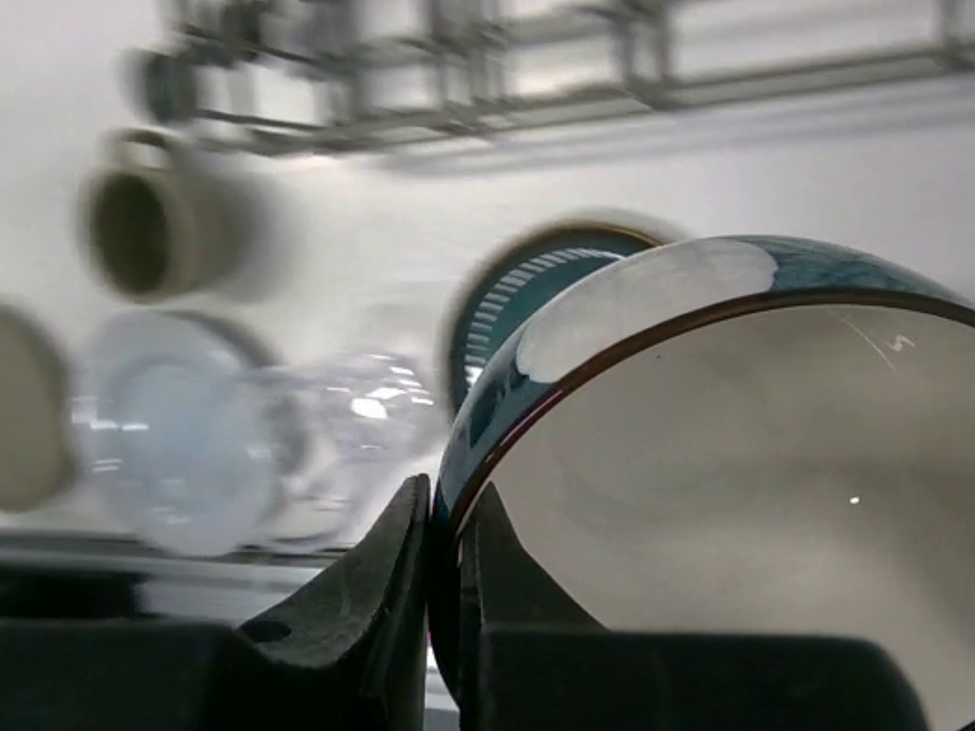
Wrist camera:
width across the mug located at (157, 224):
2.7 inches
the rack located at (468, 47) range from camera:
12.7 inches
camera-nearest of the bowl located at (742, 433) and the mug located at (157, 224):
the bowl
